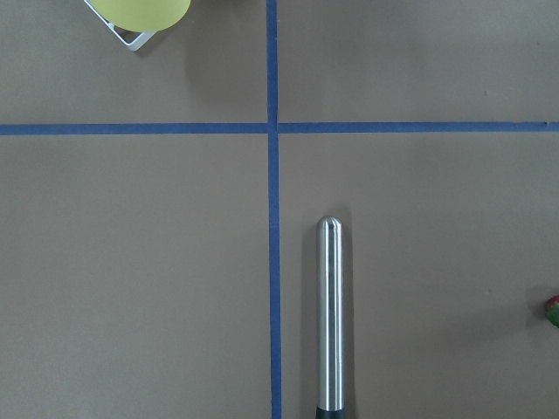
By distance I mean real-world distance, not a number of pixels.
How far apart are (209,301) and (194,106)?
0.183 metres

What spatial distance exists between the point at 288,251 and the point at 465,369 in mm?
206

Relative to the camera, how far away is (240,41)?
381mm

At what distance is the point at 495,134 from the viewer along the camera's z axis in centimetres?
39.2

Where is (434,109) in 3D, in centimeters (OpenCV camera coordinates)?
(14.8, -9.8, 38.9)

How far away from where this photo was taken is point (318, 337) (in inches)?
14.88

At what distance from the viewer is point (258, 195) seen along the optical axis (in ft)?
1.254

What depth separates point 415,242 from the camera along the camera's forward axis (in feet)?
1.275

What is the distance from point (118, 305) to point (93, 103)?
7.44 inches

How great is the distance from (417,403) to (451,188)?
209 mm

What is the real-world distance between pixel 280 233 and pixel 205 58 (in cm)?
17.9

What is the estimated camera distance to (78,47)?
375 millimetres

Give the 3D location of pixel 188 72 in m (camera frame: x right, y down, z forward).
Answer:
(-0.086, -0.130, 0.379)

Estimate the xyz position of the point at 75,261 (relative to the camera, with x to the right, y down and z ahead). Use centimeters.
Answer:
(-18.9, 4.6, 37.5)

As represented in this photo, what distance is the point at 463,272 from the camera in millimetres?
391

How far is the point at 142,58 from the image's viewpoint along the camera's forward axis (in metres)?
0.377

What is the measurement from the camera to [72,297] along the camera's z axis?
14.75 inches

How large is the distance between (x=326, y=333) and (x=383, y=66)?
25.7 cm
